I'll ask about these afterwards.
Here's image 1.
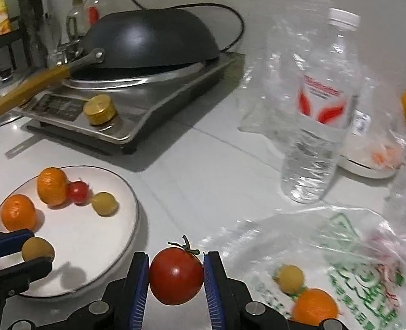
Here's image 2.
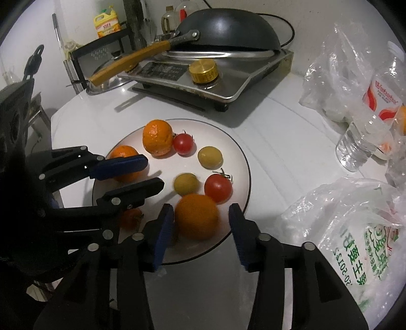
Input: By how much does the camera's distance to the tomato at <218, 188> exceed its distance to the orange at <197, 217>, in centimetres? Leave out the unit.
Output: 2.8
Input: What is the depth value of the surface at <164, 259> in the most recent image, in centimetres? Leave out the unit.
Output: 10.9
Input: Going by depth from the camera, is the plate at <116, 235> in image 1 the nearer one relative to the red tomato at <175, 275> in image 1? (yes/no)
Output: no
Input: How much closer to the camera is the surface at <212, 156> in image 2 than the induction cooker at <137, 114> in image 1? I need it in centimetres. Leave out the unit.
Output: 14.5
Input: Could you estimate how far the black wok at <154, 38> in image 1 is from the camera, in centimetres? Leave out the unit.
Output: 40.8
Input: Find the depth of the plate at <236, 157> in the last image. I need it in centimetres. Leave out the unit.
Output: 16.6
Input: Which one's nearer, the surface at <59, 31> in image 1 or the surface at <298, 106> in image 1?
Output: surface at <298, 106> in image 1
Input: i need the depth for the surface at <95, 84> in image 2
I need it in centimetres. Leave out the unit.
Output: 20.8
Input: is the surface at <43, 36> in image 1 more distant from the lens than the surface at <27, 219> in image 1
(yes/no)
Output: yes
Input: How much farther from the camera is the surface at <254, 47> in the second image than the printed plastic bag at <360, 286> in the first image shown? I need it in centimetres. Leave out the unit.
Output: 3.9
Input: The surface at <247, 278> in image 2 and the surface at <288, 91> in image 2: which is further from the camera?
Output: surface at <288, 91> in image 2
